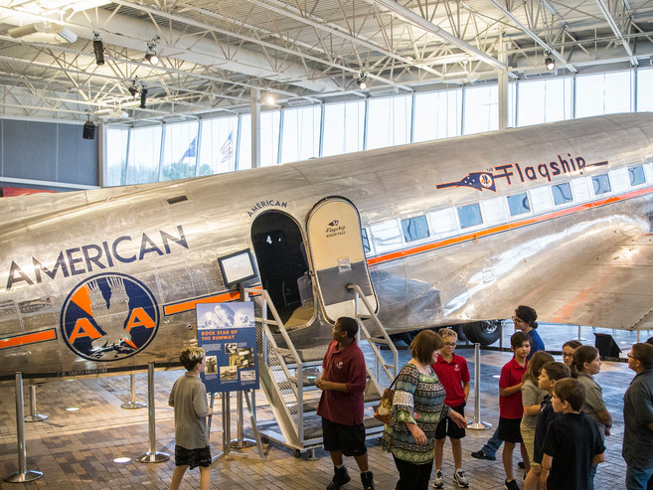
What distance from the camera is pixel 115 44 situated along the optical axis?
88.7 feet

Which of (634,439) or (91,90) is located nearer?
(634,439)

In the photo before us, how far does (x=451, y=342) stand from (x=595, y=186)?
23.8ft

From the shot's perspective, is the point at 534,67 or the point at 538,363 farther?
the point at 534,67

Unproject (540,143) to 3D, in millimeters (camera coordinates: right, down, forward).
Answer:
(3937, -1862, 13324)

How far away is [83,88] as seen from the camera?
133 ft

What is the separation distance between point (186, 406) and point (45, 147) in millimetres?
39509

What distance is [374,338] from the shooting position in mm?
10559

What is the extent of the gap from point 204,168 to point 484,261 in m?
33.1

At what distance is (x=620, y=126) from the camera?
1465cm

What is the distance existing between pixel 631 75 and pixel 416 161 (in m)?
20.3

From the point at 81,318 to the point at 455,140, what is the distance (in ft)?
23.8

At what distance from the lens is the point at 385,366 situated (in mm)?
9948

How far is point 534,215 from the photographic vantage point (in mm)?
12669

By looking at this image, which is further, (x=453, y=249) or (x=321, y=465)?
(x=453, y=249)

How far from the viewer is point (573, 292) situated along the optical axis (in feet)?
37.4

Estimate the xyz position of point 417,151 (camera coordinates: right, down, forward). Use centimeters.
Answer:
(155, -158, 1231)

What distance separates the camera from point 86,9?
79.7 ft

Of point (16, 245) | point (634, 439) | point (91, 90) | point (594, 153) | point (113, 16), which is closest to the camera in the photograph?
point (634, 439)

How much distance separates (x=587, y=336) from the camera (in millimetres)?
21977

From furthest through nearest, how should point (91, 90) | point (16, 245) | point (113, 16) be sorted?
point (91, 90), point (113, 16), point (16, 245)

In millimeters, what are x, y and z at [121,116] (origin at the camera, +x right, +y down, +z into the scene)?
(-11667, -7285, 41784)

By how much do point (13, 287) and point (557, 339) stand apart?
16.7 m
